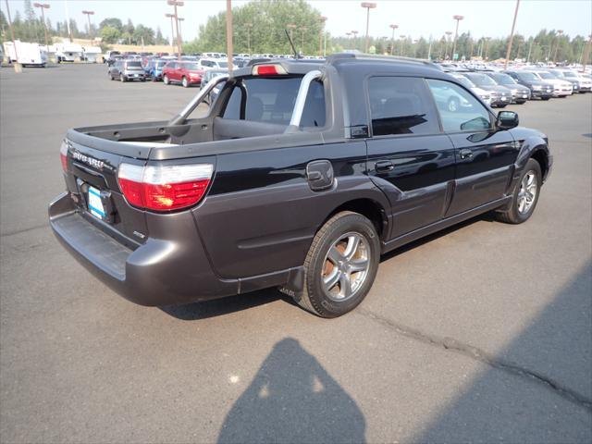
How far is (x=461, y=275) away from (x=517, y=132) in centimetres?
205

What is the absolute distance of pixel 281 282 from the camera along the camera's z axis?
301 cm

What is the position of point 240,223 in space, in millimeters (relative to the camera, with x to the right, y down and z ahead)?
(-326, 8, 2645)

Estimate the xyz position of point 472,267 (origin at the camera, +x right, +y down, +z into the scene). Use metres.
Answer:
(1.69, 0.44, 4.29)

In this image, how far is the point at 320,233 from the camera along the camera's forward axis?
311 cm

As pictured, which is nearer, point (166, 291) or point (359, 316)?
point (166, 291)

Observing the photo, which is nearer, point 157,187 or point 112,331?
point 157,187

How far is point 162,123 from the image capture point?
443cm

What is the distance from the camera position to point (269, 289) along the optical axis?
3.82 metres

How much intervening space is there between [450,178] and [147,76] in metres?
39.6

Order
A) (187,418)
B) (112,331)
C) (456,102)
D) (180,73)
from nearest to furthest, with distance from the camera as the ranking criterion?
(187,418) → (112,331) → (456,102) → (180,73)

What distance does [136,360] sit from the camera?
9.53 ft

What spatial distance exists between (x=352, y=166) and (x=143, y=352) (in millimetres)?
1913

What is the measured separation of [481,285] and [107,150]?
126 inches

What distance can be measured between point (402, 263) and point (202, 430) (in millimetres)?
2630

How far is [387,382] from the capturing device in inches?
106

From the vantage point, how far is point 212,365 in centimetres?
285

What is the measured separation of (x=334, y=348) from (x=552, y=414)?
129 centimetres

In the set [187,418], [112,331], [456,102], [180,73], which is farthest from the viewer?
[180,73]

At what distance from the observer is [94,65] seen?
77.9 metres

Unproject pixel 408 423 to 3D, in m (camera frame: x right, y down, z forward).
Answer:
(0.60, 1.07, 2.38)

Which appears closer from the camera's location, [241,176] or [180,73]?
[241,176]

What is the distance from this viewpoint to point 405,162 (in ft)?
11.7
